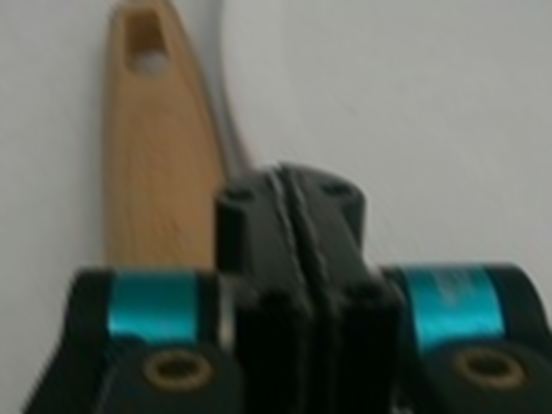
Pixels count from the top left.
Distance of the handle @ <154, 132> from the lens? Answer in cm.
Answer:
15.6 centimetres
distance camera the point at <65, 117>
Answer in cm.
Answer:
17.7 centimetres
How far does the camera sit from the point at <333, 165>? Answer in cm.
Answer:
16.0 centimetres
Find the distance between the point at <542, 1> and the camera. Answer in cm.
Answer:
18.8 centimetres
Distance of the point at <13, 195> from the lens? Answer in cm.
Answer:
16.6 centimetres
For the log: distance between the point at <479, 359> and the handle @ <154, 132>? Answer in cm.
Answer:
9.5 centimetres
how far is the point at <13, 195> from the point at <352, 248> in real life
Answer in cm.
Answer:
10.2 centimetres
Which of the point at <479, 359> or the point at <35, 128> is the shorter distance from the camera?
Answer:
The point at <479, 359>
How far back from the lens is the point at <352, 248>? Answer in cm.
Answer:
8.6 centimetres
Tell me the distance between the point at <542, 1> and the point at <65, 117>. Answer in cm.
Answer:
11.0 centimetres
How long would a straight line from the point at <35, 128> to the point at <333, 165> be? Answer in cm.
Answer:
6.7 centimetres
